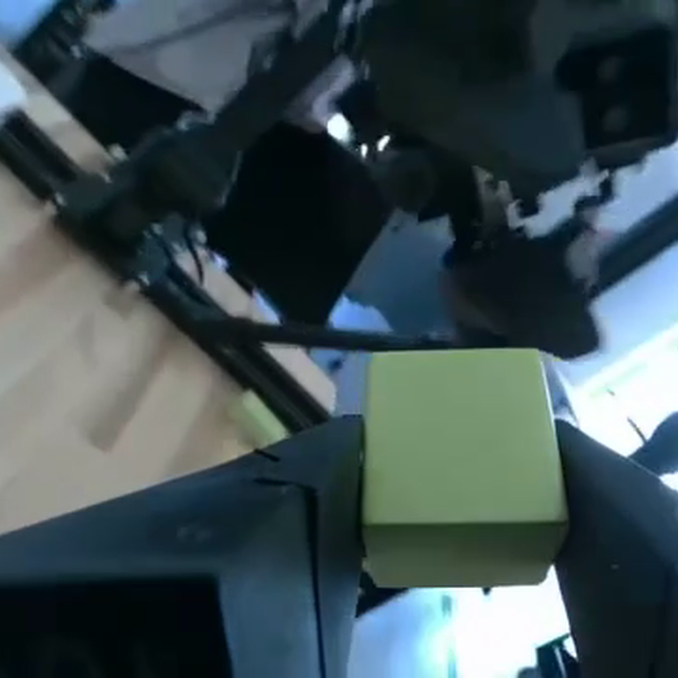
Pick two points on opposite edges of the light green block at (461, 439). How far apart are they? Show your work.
True span: about 3.9 cm
Edges: (459, 350), (466, 584)
Span in the image = sqrt((466 - 459)^2 + (584 - 350)^2) = 234 px
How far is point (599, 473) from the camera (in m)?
0.082
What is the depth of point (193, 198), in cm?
61.2
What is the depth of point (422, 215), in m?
0.232
